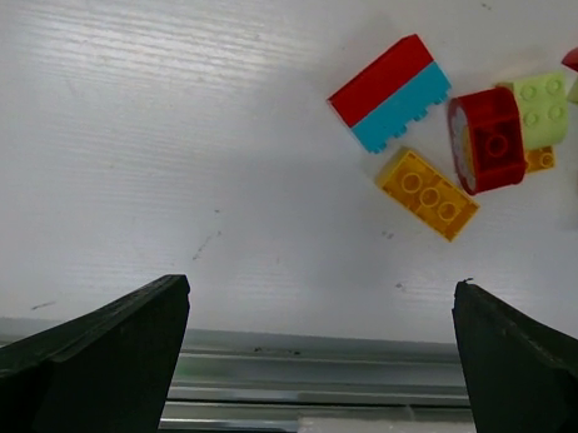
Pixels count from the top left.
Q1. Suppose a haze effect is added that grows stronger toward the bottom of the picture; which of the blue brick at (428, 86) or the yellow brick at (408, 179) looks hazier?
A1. the yellow brick

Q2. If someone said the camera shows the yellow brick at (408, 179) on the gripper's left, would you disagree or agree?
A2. disagree

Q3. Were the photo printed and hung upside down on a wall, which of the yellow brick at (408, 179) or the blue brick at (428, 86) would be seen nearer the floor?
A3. the blue brick

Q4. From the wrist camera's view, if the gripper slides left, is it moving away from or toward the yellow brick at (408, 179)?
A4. away from

